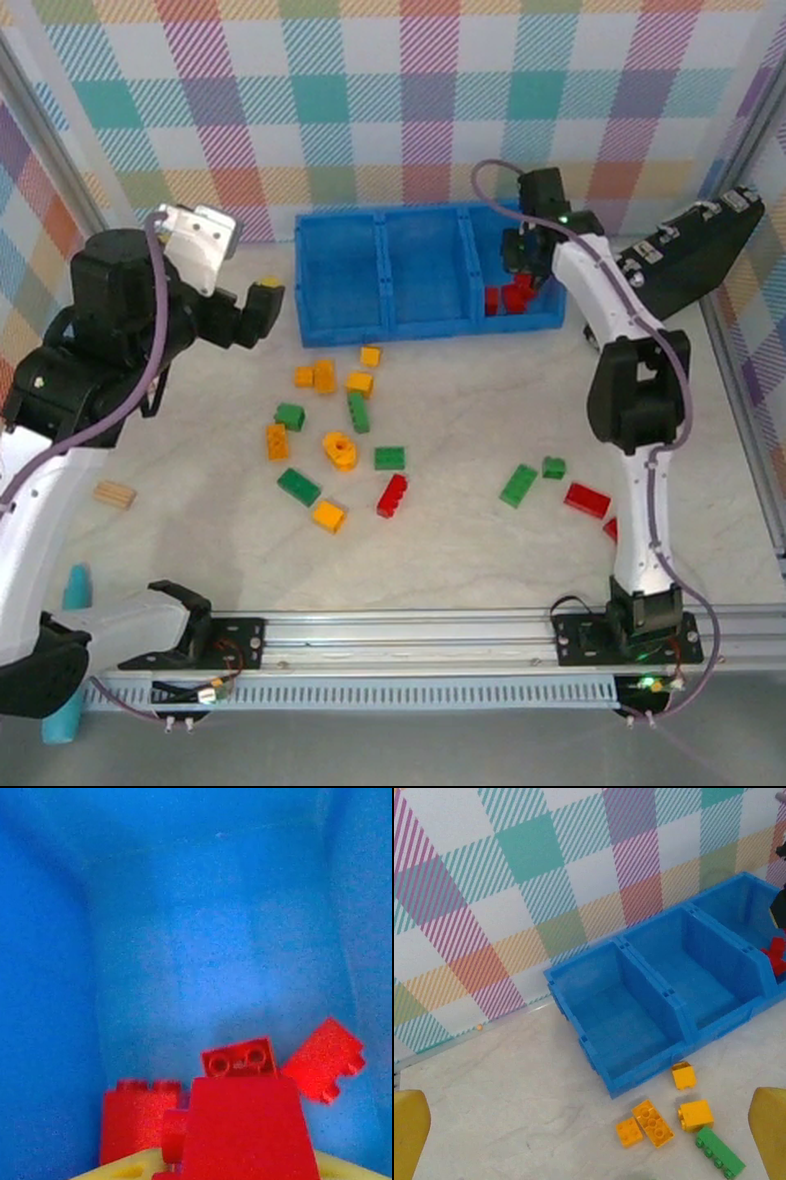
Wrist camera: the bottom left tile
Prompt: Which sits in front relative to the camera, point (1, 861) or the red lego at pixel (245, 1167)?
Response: the red lego at pixel (245, 1167)

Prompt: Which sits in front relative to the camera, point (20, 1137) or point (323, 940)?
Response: point (20, 1137)

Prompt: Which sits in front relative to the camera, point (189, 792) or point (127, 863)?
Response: point (189, 792)

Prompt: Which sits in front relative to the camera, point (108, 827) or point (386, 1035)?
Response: point (386, 1035)

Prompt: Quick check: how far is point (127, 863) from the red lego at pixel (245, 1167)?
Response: 20.2 centimetres

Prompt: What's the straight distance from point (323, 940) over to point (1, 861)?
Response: 14.4 centimetres

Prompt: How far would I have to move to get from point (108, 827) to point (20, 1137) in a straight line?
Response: 14.2 centimetres

